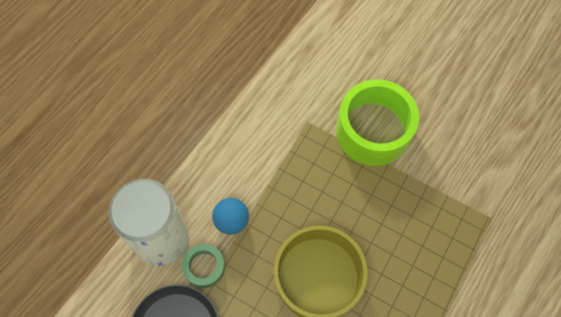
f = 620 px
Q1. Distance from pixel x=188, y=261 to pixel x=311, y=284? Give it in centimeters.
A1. 14.2

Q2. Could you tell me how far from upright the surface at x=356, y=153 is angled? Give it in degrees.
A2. 0

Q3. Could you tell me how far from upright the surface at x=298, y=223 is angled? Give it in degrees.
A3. 90

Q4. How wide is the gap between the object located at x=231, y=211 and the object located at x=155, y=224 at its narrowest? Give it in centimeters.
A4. 3.1

